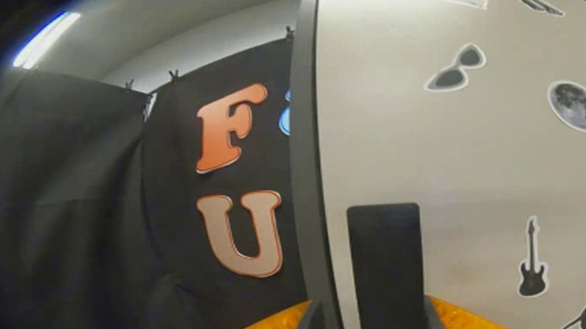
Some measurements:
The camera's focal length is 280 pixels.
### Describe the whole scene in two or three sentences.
A large pale grey-white panel, possibly a door, fills the right side of the view, with pictures of sunglasses, a moon and an electric guitar on it and a plain black rectangular piece near its lower left. To the left, black fabric hangs as a backdrop, with a large orange letter F above a paler letter U and part of something blue beside the F. Parts of an orange and dark gripper show along the bottom edge.

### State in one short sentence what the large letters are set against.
The letters are set against hanging black fabric.

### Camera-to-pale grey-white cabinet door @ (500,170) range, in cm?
11.8 cm.

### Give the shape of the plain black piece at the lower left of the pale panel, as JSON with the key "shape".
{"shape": "rectangular"}

